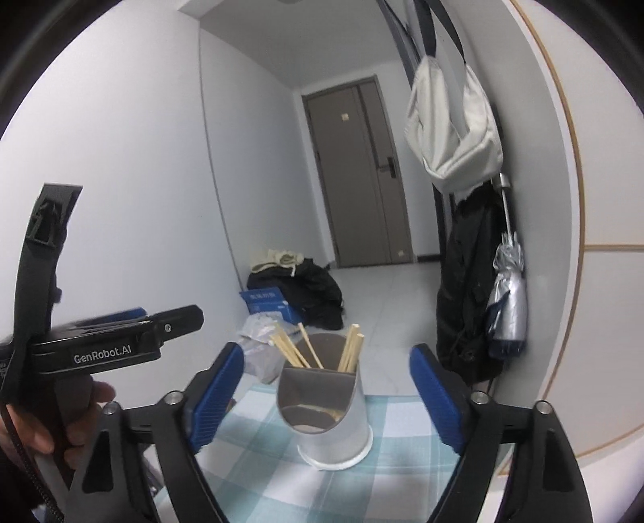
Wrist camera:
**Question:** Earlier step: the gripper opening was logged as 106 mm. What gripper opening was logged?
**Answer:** The logged gripper opening was 106 mm.

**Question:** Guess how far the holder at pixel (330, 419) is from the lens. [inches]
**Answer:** 10.0

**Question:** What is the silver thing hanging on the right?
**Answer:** It looks like a folded umbrella.

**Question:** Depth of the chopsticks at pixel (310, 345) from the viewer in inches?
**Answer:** 13.0

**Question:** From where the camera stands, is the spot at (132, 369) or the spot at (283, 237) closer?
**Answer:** spot at (132, 369)

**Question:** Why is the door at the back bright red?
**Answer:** It isn't red; it's grey-brown.

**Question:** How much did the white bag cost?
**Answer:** I can't tell the bag's price from a photo.

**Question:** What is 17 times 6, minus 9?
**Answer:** 17 times 6, minus 9, is 93.

